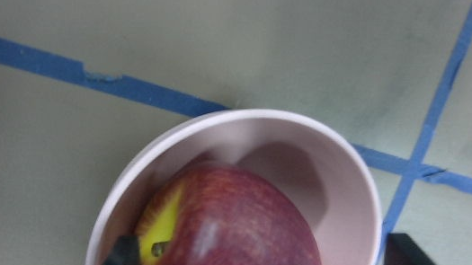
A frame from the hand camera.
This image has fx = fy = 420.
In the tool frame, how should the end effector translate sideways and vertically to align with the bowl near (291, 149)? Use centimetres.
1.5 centimetres right; 3.1 centimetres up
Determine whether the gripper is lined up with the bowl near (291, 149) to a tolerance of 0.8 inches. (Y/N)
N
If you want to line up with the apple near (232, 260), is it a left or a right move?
Left
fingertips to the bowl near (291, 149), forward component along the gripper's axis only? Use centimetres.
Approximately 3.4 centimetres
